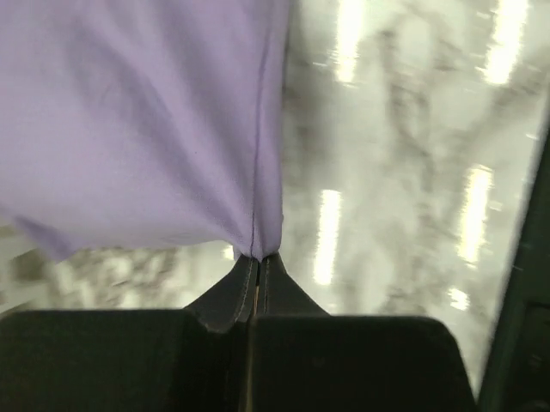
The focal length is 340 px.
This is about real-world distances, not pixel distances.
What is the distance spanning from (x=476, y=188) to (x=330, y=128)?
4.71 inches

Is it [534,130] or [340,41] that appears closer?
[534,130]

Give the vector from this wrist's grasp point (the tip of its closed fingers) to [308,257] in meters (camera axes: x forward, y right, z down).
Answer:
(0.151, 0.034, 0.023)

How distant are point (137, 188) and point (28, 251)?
0.768 ft

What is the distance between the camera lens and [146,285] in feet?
1.199

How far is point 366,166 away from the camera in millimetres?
271

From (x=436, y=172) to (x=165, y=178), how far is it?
0.663 feet

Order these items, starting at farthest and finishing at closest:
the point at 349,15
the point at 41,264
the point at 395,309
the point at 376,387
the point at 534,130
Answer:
the point at 41,264 → the point at 395,309 → the point at 349,15 → the point at 534,130 → the point at 376,387

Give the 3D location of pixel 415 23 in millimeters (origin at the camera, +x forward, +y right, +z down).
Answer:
(243, 101, -136)

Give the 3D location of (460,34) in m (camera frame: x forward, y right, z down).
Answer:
(0.236, 0.130, -0.124)

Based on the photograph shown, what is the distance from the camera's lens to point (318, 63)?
0.885ft

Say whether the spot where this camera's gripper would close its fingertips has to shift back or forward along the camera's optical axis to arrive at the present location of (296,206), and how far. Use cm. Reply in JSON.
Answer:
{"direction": "forward", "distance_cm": 14.7}

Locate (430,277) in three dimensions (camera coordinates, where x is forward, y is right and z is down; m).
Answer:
(0.270, 0.123, 0.055)

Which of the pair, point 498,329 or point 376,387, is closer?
point 376,387

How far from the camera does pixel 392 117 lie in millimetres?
259

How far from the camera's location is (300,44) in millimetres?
271

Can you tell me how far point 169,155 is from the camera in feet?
0.777

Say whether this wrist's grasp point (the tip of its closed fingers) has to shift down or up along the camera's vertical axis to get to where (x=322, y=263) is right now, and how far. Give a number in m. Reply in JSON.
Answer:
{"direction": "down", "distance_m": 0.029}

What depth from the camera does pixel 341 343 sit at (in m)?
0.032

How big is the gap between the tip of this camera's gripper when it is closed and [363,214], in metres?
0.151

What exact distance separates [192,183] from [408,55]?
18.4 centimetres

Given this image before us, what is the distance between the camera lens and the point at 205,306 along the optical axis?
0.081 m

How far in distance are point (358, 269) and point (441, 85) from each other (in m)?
0.157

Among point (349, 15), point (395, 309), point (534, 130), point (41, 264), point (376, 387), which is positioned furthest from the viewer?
point (41, 264)

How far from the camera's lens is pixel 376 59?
25.6 cm

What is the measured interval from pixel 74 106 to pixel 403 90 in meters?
0.267

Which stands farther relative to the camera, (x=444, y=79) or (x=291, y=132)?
(x=291, y=132)
